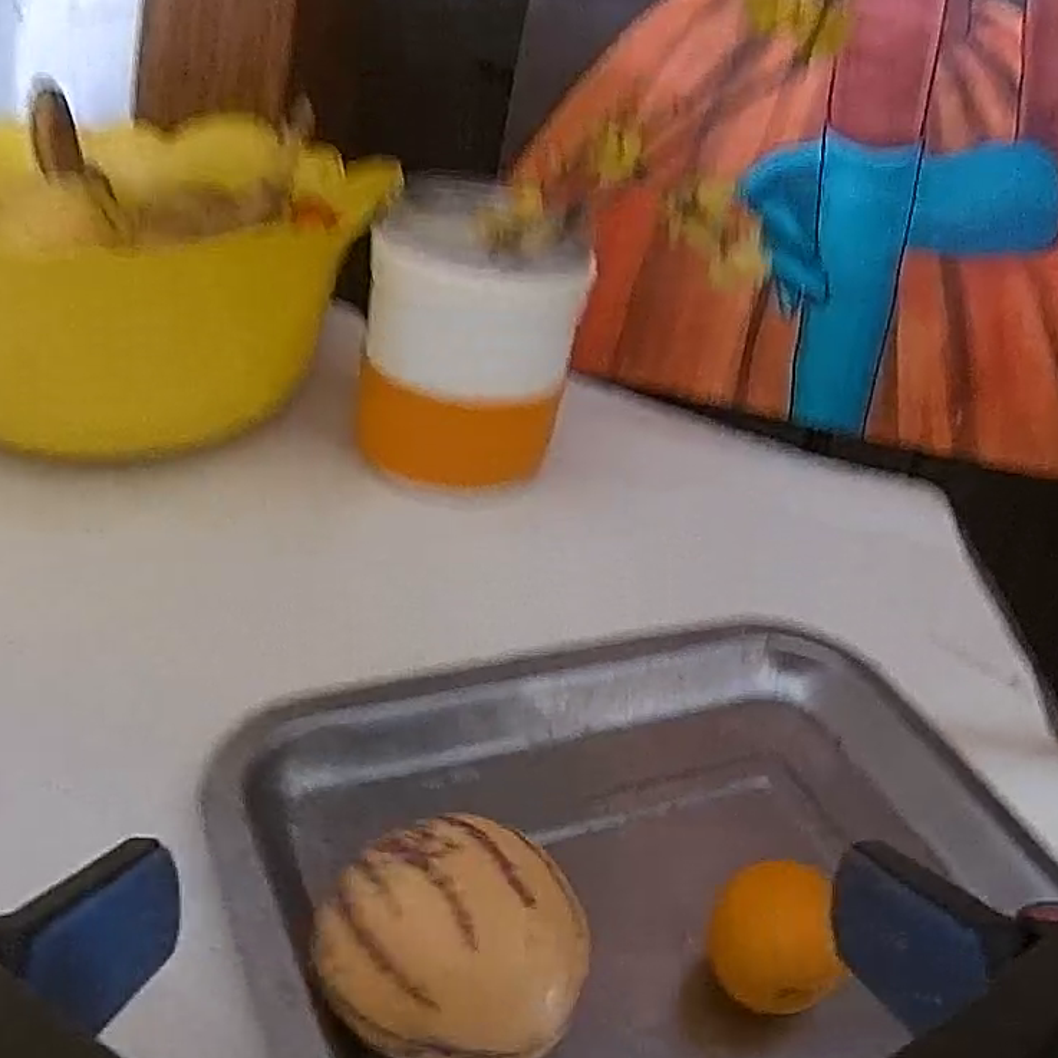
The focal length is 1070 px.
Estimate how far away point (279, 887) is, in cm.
22.9
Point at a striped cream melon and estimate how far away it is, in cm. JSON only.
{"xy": [452, 946], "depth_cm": 17.9}
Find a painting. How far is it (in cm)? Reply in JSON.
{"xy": [912, 174], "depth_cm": 66.2}
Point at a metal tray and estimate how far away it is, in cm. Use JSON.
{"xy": [625, 731], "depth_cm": 30.1}
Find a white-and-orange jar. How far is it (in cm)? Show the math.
Pixel: (464, 368)
Opposite edges: (366, 323), (572, 348)
Size in the image = √((572 - 366)² + (348 - 323)²) = 208 px
Actual size ≈ 7.5 cm
Depth = focal length · actual size / size in the image = 1070 · 7.5 / 208 = 38.6 cm
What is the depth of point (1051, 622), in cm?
87.1
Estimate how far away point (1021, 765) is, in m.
0.315
